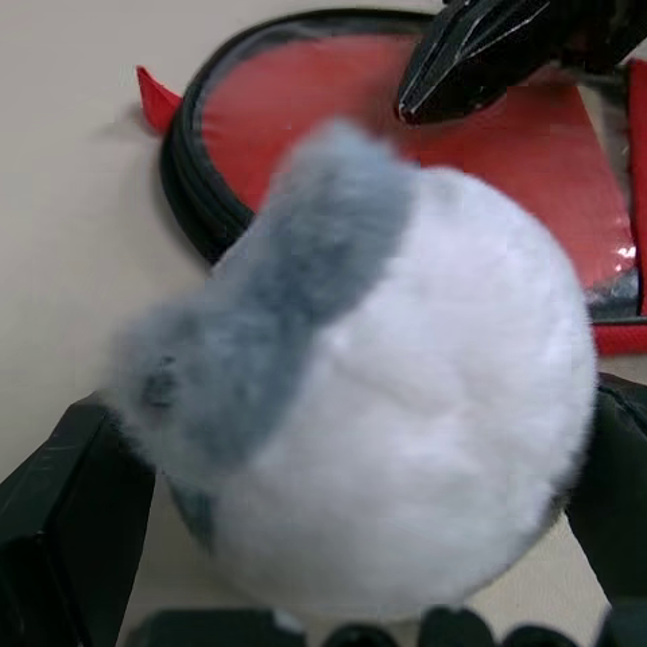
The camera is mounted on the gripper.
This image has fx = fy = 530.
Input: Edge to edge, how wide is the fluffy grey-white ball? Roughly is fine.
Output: 7 centimeters
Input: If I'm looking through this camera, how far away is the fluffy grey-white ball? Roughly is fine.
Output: 6 centimeters
